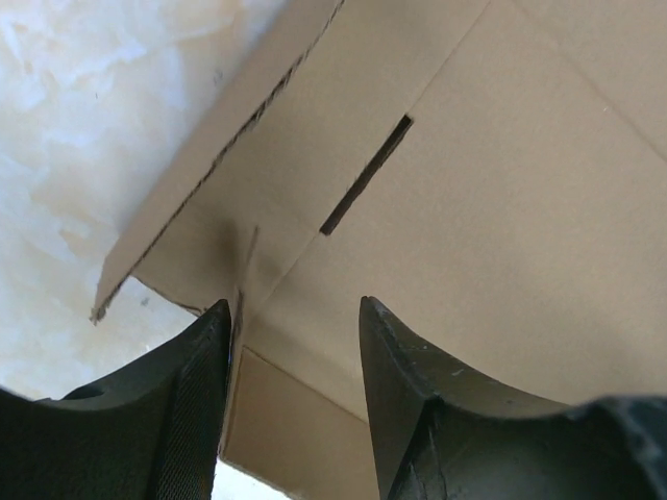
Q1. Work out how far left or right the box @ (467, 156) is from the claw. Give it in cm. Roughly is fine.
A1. right 8

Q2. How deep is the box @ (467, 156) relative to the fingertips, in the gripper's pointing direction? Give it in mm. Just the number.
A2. 81

